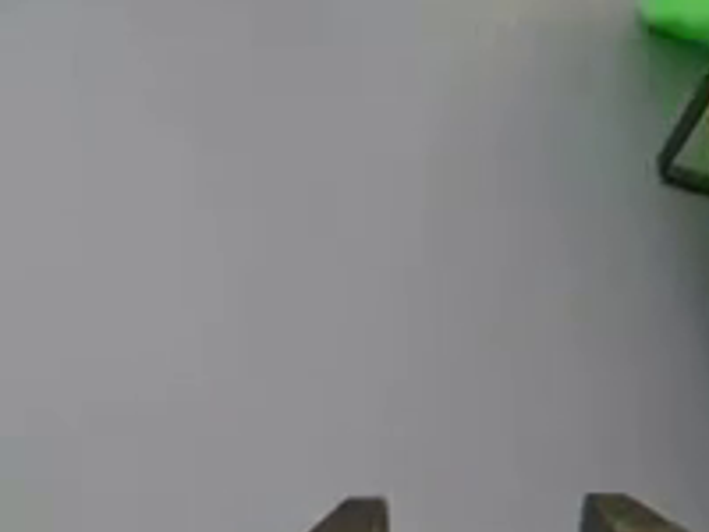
| closer to viewer the spot at x=221, y=83 vs the spot at x=15, y=487 | the spot at x=15, y=487 |
| spatial distance the spot at x=306, y=427 to the spot at x=221, y=83 | 14 cm |
| the spot at x=402, y=491 depth value | 29 cm |
| the spot at x=473, y=473 to the spot at x=267, y=281 straight line | 8 cm |
